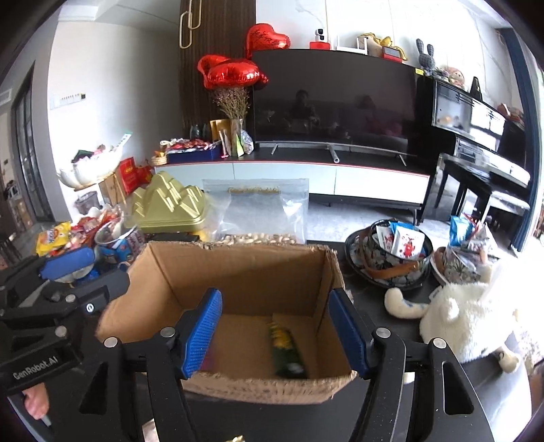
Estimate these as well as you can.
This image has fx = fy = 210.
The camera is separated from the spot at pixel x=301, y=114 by 1.284 metres.
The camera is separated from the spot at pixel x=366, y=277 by 0.366 metres.
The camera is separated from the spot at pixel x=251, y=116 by 1.314 metres.
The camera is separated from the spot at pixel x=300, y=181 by 0.350 metres.
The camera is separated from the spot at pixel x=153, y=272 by 0.249 metres.
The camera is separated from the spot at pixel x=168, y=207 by 0.383 metres.
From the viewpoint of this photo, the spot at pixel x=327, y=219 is 1.374 metres away.
